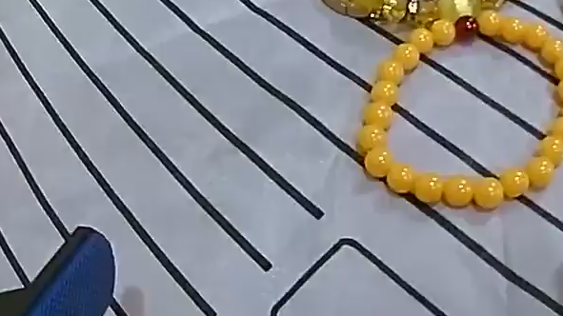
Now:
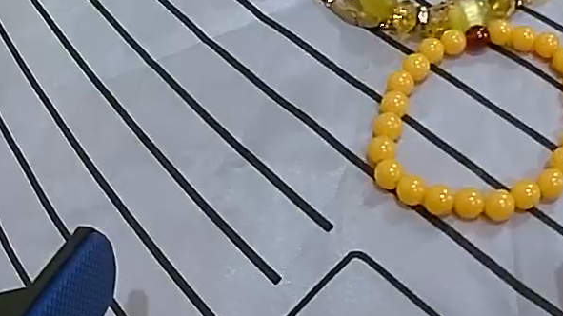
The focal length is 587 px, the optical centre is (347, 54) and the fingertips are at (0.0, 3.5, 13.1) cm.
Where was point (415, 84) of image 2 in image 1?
[405, 74]
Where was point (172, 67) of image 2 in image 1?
[164, 56]
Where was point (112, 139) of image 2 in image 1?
[103, 127]
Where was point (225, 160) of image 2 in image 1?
[216, 148]
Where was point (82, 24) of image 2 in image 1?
[73, 14]
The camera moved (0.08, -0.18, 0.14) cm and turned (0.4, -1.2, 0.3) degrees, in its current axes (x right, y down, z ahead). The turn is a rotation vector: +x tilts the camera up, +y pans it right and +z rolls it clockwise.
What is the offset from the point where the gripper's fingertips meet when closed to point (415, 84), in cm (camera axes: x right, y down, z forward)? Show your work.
In image 1: (405, 74)
Lens distortion: small
With the camera's turn undone = (405, 74) rotated by (-0.4, 1.2, -0.3) degrees = (418, 78)
Shift in y = 78 − 84 = -6 px, too small to triangulate
Depth by eye ≈ 16.9 cm
Right of the camera = (x − centre x) × depth ÷ focal length = (415 − 347) × 16.9 ÷ 587 = 2.0 cm
Down from the camera = (y − centre y) × depth ÷ focal length = (84 − 54) × 16.9 ÷ 587 = 0.9 cm
From the fingertips = (right, down, depth) − fingertips = (2.0, 0.9, 16.9) − (0.0, 3.5, 13.1) = (2.0, -2.6, 3.8) cm
Between the fingers? no
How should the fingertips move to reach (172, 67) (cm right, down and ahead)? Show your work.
In image 1: (164, 56)
Lens distortion: small
With the camera's turn undone = (164, 56) rotated by (-0.4, 1.2, -0.3) degrees = (177, 61)
Shift in y = 61 − 67 = -6 px, too small to triangulate
Depth by eye ≈ 18.7 cm
Right of the camera = (x − centre x) × depth ÷ focal length = (172 − 347) × 18.7 ÷ 587 = -5.6 cm
Down from the camera = (y − centre y) × depth ÷ focal length = (67 − 54) × 18.7 ÷ 587 = 0.4 cm
From the fingertips = (right, down, depth) − fingertips = (-5.6, 0.4, 18.7) − (0.0, 3.5, 13.1) = (-5.6, -3.1, 5.6) cm
Between the fingers? no
